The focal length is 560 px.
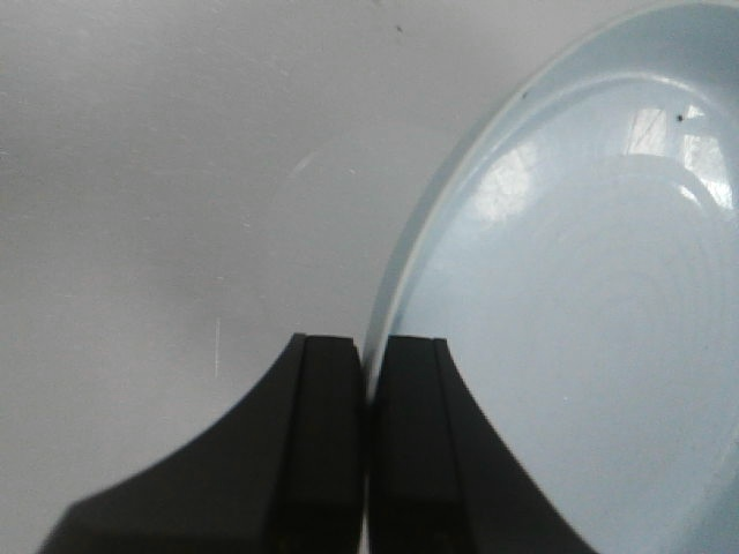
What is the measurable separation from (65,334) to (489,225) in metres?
0.172

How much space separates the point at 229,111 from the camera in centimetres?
23.1

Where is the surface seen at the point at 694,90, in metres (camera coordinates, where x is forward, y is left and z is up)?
(0.152, -0.086, 0.043)

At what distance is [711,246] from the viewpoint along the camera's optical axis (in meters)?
0.168

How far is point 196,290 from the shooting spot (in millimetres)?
232

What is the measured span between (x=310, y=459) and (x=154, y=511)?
0.022 meters

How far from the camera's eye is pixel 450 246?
0.136m

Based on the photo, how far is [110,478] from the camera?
229 mm

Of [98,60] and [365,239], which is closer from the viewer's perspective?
[98,60]

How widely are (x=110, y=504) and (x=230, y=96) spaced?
0.625 feet

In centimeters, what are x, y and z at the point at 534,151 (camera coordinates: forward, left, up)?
(13.9, -4.0, 2.4)

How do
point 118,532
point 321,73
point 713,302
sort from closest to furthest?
point 118,532
point 713,302
point 321,73

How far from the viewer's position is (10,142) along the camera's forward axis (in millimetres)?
210

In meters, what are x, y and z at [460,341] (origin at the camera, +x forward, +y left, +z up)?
(0.142, -0.022, -0.023)

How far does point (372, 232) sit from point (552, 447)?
0.121 metres

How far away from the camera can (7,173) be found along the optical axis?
0.690 feet

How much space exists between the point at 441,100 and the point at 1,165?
0.177 metres

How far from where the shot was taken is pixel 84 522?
0.207ft

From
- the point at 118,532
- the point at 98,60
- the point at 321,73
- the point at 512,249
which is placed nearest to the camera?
the point at 118,532

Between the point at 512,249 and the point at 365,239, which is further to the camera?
the point at 365,239

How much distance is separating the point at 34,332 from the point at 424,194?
0.161 meters

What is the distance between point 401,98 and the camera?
25.0 cm

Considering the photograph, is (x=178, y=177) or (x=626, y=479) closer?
(x=626, y=479)
